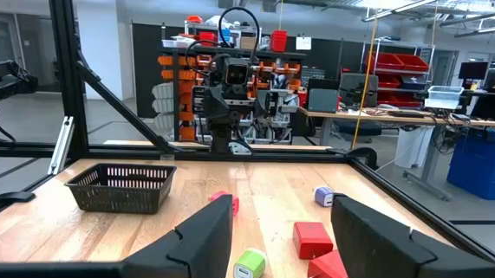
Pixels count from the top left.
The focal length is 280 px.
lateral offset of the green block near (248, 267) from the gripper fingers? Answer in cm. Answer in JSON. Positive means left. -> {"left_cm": 1.9}
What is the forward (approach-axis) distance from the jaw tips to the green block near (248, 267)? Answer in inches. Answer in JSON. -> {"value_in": 6.4}
